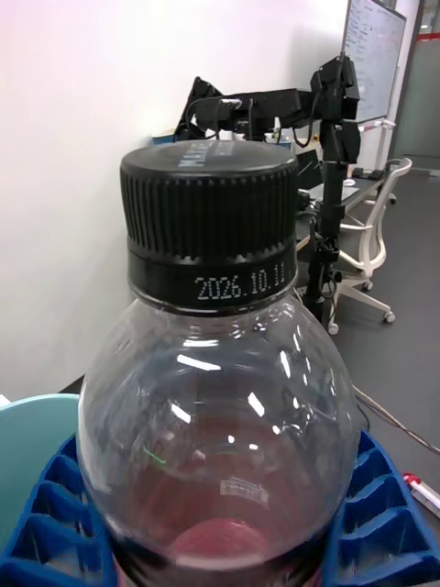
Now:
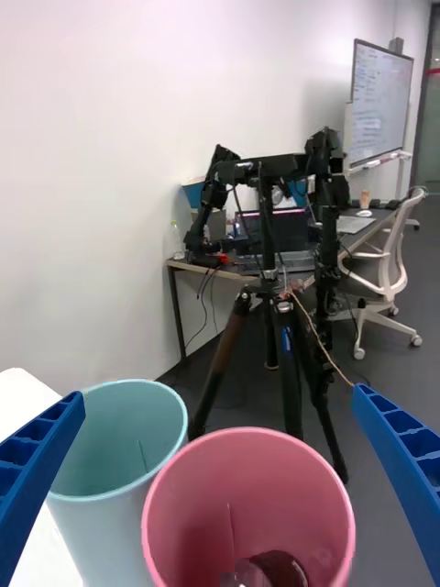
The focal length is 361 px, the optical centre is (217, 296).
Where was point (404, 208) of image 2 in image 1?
[392, 178]
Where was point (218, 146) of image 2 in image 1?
[197, 79]
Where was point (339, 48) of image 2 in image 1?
out of view
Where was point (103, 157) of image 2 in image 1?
[58, 94]
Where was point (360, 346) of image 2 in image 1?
[334, 321]
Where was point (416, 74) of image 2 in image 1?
[406, 37]
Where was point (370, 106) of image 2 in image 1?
[360, 66]
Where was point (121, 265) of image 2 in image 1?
[81, 225]
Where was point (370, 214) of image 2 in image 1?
[353, 183]
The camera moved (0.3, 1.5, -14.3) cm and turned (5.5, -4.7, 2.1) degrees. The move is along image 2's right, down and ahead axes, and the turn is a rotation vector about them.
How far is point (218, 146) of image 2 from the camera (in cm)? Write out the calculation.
In image 1: (197, 79)
Lens distortion: small
Corrected for the turn = (197, 79) rotated by (-5.5, 4.7, -2.1) degrees = (220, 124)
Parallax in y = 124 - 146 = -22 px
Pixels from centre = 124 - 296 = -172 px
Depth = (focal length · move down - pixels from centre · move ahead) / parallax = (361 · 1.5 - (-172) · (-14.3)) / (-22) = (541.5 - 2459.6) / (-22) = -1918.1 / (-22) = 87.2 cm
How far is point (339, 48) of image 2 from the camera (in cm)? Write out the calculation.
In image 1: out of view, so can't triangulate
Depth by eye ≈ 305.5 cm
